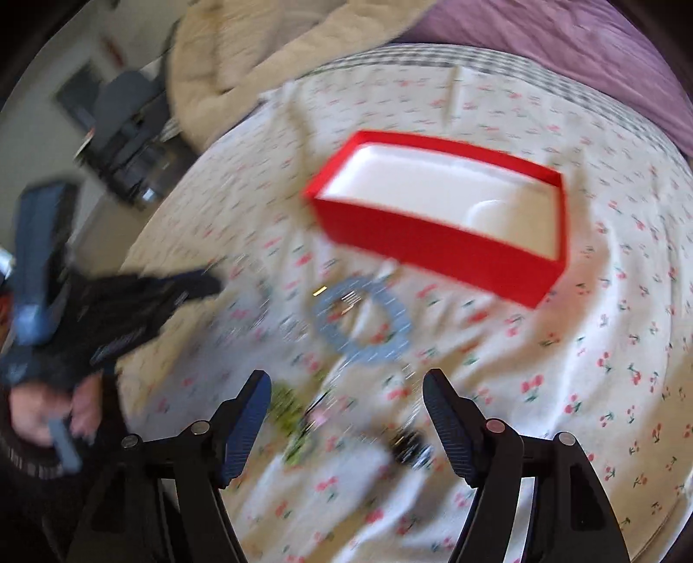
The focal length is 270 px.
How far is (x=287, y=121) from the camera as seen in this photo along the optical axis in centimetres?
35.0

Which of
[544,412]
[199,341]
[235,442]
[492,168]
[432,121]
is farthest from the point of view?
[432,121]

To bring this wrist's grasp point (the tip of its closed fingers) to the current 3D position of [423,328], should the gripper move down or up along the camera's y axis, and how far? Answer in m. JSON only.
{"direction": "up", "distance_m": 0.020}

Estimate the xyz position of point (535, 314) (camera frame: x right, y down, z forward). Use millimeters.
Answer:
(131, 7, 153)

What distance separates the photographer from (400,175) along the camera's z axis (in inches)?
7.45

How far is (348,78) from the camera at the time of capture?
0.309 meters

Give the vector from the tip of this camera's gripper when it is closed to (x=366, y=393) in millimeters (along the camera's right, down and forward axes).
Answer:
(11, 23, 42)

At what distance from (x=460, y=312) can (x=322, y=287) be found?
107 mm

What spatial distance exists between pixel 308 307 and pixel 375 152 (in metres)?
0.145

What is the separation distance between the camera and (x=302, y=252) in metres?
0.225

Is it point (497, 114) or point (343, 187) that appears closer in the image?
point (343, 187)

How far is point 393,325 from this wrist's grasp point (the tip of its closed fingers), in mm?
65

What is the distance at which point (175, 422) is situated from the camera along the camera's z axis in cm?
19.7

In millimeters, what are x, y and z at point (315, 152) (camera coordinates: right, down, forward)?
(-35, -166, 256)

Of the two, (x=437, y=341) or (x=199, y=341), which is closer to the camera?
(x=437, y=341)

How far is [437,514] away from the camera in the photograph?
0.120 metres

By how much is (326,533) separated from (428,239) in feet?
0.679

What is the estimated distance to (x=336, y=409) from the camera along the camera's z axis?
170mm

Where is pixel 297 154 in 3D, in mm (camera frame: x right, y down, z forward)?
(-62, -185, 287)

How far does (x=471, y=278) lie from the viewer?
0.165 meters

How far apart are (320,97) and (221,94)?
0.407 m

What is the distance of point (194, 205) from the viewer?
349 millimetres

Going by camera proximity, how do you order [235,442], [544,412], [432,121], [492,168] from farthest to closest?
1. [432,121]
2. [492,168]
3. [544,412]
4. [235,442]

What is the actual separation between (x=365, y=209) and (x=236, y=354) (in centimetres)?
15.1

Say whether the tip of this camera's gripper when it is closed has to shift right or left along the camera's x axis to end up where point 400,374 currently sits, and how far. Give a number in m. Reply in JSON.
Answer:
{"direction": "right", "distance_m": 0.034}

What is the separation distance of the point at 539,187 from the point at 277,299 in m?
0.230

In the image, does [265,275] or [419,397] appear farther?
[265,275]
